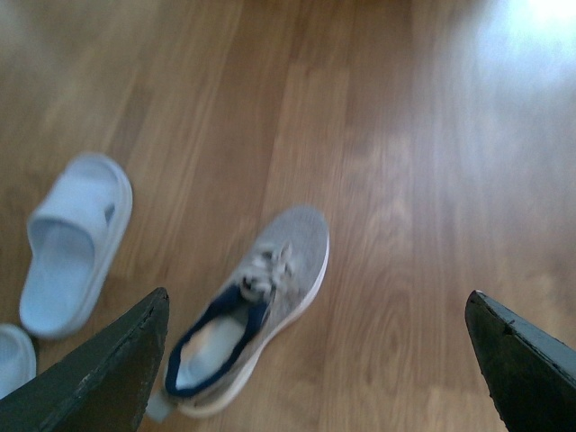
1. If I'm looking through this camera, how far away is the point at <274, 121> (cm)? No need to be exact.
56 cm
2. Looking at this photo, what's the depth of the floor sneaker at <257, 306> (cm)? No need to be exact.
35 cm
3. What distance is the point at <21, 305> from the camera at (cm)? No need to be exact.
42 cm
